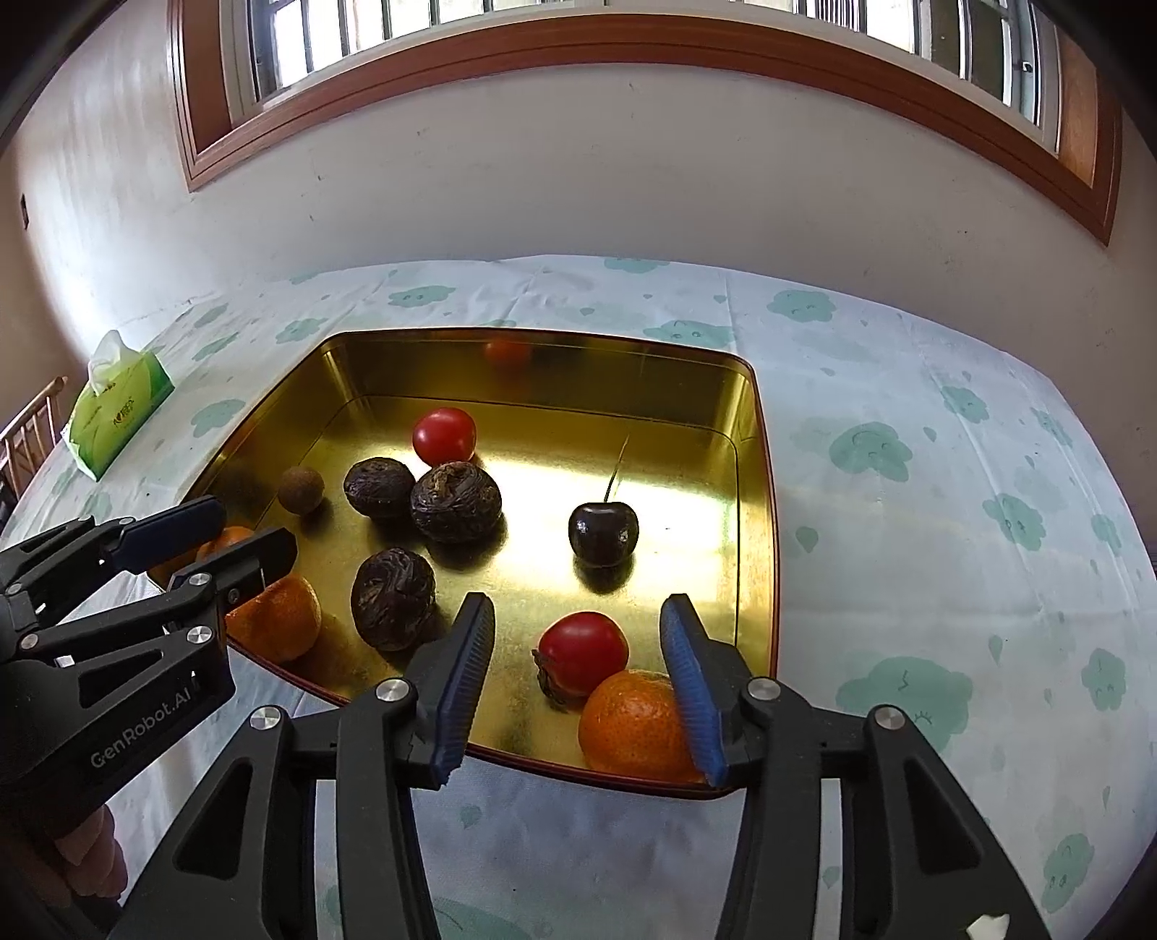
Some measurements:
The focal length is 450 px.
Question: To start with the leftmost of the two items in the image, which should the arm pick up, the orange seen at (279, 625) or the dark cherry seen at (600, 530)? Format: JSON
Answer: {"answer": "the orange"}

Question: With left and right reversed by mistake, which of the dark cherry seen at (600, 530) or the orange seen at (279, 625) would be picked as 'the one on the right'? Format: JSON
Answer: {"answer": "the orange"}

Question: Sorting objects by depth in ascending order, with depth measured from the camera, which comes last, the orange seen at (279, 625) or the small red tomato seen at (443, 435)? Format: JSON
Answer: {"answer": "the small red tomato"}

